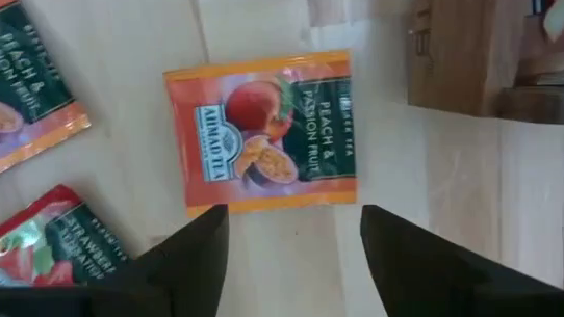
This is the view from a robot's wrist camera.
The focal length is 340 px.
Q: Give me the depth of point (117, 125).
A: 0.142 m
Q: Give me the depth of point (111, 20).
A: 0.133 m
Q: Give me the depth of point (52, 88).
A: 0.133 m
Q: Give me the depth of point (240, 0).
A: 0.135 m
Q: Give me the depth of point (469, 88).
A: 0.102 m
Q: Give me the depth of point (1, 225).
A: 0.145 m
